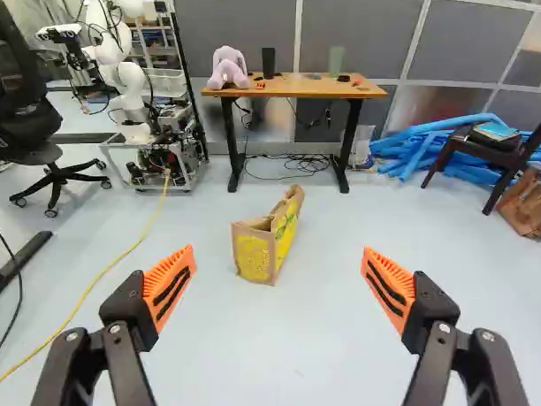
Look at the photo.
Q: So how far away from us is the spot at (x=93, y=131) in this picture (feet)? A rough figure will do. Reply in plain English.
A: In this image, the depth of the spot at (x=93, y=131) is roughly 8 ft.
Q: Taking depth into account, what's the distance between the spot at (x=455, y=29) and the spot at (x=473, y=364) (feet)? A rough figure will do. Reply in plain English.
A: The distance from the spot at (x=455, y=29) to the spot at (x=473, y=364) is 7 ft.
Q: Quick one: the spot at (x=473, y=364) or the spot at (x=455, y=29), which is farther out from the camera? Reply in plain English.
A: In terms of distance to the camera, between the spot at (x=455, y=29) and the spot at (x=473, y=364) the larger belongs to the spot at (x=455, y=29).
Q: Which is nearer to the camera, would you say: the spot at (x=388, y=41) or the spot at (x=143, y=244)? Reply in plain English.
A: Measured from the camera, the closer of the spot at (x=388, y=41) and the spot at (x=143, y=244) is the spot at (x=143, y=244).
